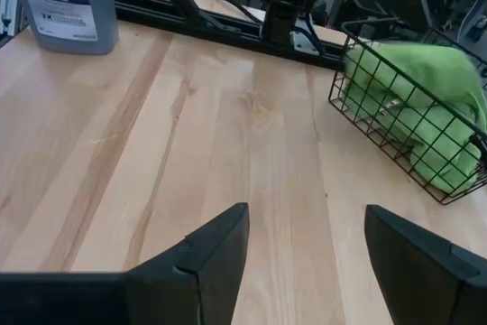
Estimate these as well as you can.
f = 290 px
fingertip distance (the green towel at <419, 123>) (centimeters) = 33.4
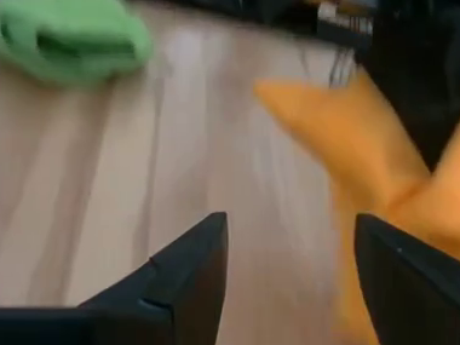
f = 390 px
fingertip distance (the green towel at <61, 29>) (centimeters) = 31.7
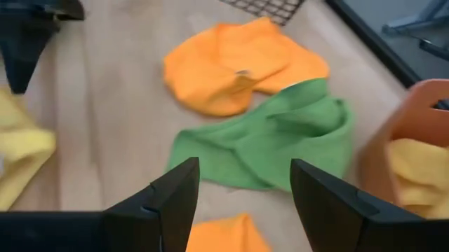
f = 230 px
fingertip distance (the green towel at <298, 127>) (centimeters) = 16.9
